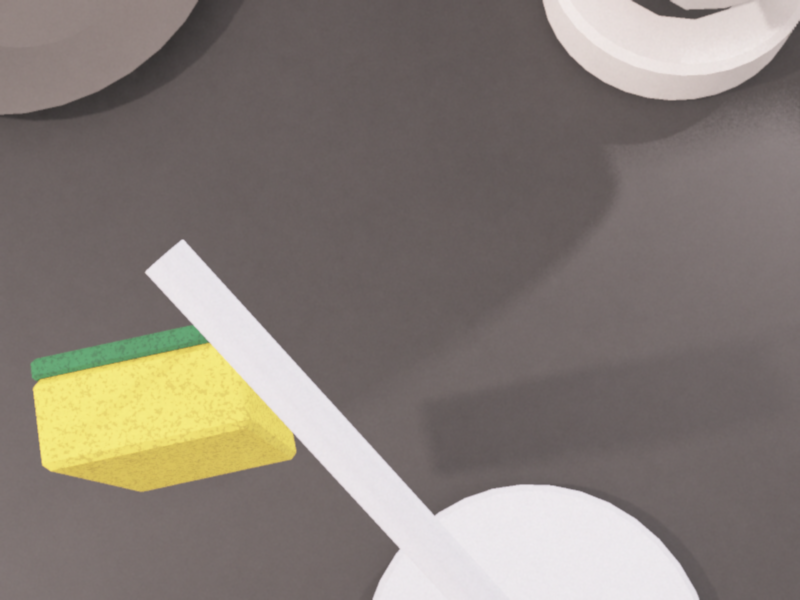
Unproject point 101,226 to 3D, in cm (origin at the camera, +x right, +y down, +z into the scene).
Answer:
(-15.4, -3.8, 51.4)

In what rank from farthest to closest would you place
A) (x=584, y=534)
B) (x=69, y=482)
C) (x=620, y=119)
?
(x=620, y=119) → (x=69, y=482) → (x=584, y=534)

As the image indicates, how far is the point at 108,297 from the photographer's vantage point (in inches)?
19.87

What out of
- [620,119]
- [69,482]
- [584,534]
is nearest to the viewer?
[584,534]

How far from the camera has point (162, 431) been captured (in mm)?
276

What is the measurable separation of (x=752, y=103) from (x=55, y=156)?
0.365m

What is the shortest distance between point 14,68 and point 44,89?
27mm

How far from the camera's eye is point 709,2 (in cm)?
44.0

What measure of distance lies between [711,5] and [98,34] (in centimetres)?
31.4

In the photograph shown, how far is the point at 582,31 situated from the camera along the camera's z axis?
0.497 meters

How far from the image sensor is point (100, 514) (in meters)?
0.477

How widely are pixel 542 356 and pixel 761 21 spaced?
0.197 meters

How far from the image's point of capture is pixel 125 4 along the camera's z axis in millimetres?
540

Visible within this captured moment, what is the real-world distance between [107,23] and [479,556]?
13.34 inches

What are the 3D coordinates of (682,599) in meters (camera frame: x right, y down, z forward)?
(0.126, 0.133, 0.444)

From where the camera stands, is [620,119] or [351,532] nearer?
[351,532]

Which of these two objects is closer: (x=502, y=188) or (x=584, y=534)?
(x=584, y=534)

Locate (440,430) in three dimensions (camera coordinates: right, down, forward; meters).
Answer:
(0.020, 0.063, 0.481)

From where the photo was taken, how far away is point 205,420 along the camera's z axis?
277 millimetres

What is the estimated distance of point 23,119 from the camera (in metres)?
0.532

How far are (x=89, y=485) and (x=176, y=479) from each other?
15.2 cm

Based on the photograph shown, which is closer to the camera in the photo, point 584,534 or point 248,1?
point 584,534

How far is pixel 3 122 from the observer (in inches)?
20.93
